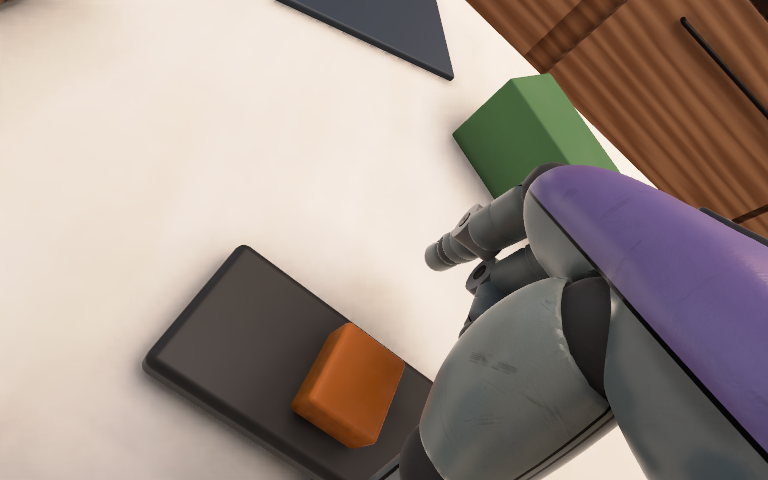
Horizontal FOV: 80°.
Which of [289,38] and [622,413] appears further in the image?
[289,38]

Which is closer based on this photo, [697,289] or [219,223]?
[697,289]

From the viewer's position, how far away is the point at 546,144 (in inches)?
11.37

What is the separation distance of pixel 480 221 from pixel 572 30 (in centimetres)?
170.1

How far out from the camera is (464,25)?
0.43m

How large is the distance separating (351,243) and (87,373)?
12.6 centimetres

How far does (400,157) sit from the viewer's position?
0.29 metres

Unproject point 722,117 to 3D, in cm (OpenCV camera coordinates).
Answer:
(114.4, -41.4, 154.8)

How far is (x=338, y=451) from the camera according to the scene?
170 mm

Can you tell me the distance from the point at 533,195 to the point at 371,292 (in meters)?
0.13

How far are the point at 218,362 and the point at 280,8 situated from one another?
0.759 feet

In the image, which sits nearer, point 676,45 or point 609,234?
point 609,234

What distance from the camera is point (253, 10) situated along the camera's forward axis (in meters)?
0.28

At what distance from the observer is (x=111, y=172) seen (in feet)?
0.61

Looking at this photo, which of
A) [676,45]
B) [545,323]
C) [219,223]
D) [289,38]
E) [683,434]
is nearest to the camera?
[683,434]

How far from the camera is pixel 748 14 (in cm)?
134.3

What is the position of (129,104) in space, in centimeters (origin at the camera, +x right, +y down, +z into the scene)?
(-11.3, -6.0, 20.4)

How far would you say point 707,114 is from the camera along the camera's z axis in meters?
1.56

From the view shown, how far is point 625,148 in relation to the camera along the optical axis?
5.699ft

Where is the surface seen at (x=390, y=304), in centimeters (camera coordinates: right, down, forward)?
(0.3, 3.3, 23.4)

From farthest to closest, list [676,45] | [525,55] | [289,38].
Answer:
1. [525,55]
2. [676,45]
3. [289,38]

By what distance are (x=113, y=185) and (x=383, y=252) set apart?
0.13m

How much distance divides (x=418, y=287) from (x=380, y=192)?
0.06m
